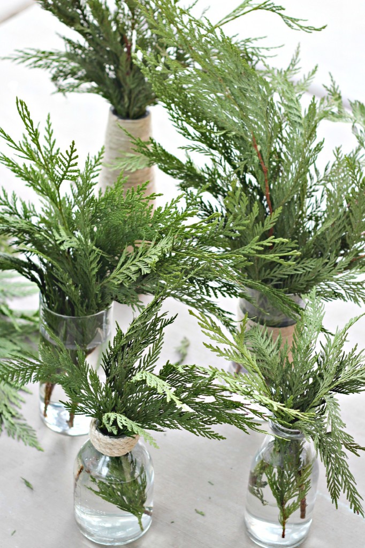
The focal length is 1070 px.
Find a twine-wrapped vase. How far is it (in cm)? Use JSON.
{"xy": [113, 488], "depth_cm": 109.7}
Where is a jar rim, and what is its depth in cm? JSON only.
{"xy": [71, 317], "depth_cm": 117.5}
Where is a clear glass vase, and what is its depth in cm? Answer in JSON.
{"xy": [71, 340], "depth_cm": 119.9}
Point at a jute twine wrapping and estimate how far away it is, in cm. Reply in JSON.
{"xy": [124, 145], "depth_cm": 149.3}
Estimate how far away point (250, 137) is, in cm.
117.7
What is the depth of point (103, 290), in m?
1.174
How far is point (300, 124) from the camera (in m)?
1.186
